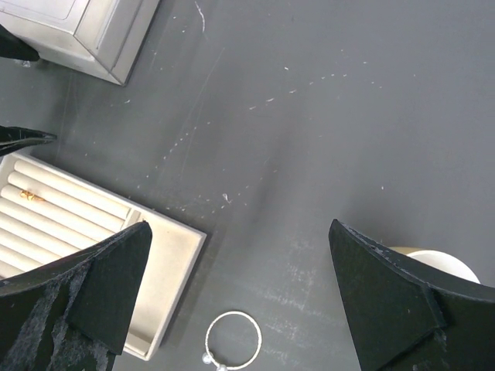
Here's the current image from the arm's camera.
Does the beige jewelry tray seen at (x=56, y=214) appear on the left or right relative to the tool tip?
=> Left, no doubt.
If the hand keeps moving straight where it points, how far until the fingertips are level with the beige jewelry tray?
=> Estimated 10.6 cm.
